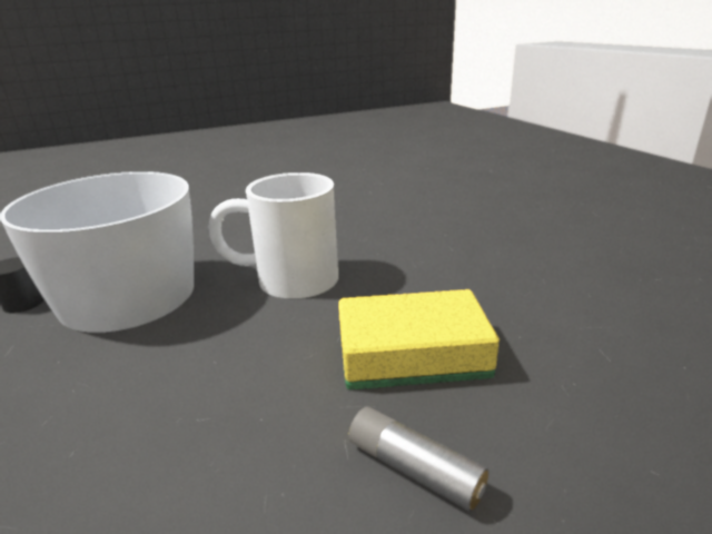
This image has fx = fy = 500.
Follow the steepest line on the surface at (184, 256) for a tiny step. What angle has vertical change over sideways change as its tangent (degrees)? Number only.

82

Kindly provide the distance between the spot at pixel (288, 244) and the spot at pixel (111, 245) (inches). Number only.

5

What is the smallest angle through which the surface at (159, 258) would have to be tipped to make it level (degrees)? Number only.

83

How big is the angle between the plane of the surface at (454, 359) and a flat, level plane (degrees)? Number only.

90

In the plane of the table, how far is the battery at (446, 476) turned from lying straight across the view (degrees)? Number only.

38

